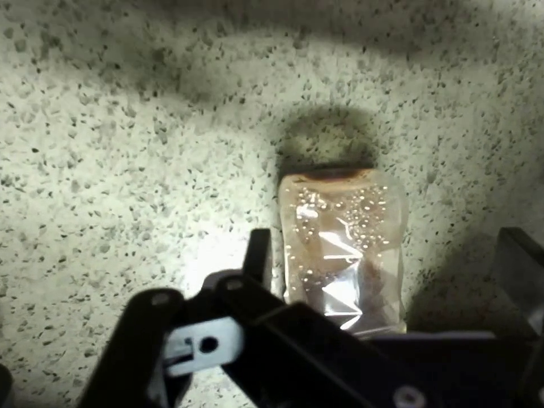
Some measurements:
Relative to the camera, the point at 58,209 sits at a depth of 22.4 centimetres.
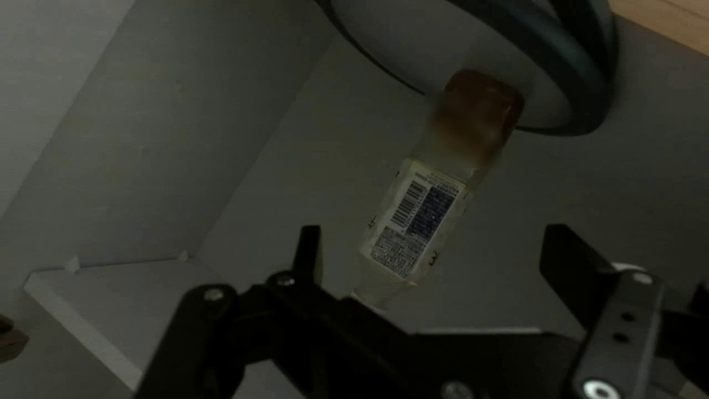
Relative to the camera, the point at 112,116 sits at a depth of 32.2 centimetres.
